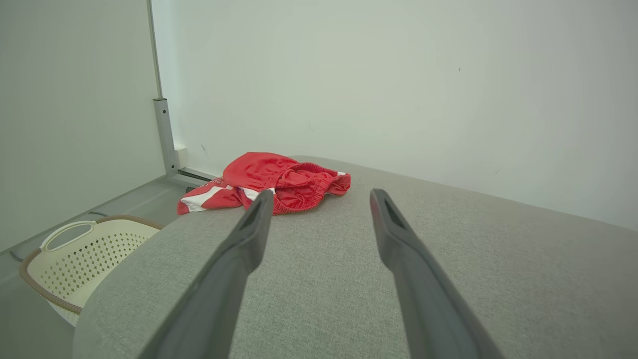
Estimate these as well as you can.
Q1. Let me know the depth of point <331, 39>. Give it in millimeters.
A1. 669 mm.

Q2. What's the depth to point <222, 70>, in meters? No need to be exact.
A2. 0.81 m.

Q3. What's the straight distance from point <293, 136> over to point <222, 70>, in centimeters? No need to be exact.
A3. 32 cm.

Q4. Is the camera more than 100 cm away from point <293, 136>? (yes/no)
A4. No.

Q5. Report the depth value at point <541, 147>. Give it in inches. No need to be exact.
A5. 23 in.

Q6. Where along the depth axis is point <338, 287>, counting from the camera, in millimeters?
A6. 245 mm.

